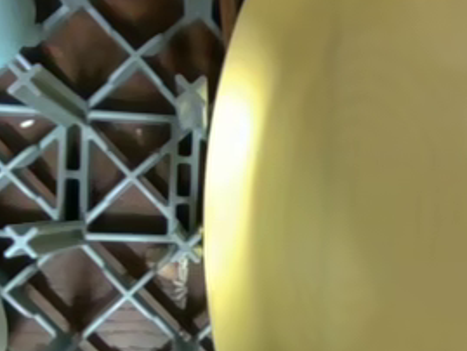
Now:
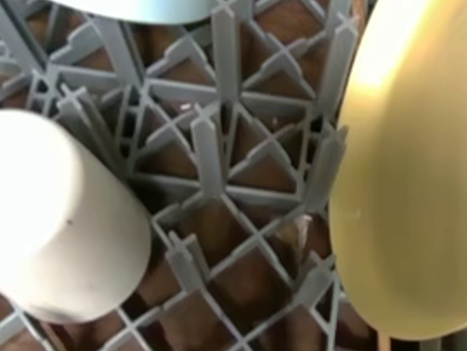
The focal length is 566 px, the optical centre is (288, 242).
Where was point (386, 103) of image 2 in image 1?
[255, 154]
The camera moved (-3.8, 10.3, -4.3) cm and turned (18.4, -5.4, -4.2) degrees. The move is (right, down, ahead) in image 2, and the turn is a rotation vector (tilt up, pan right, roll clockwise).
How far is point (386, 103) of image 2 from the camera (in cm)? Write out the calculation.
In image 1: (255, 154)
Lens distortion: small
With the camera's turn undone = (255, 154) rotated by (-18.4, 5.4, 4.2) degrees = (309, 337)
Shift in y = 337 - 103 = 234 px
Pixels from centre = 337 - 242 = 95 px
Depth = (focal length · move down - pixels from centre · move ahead) / shift = (566 · 10.3 - 95 · (-4.3)) / 234 = (5829.8 - (-408.5)) / 234 = 6238.3 / 234 = 26.7 cm
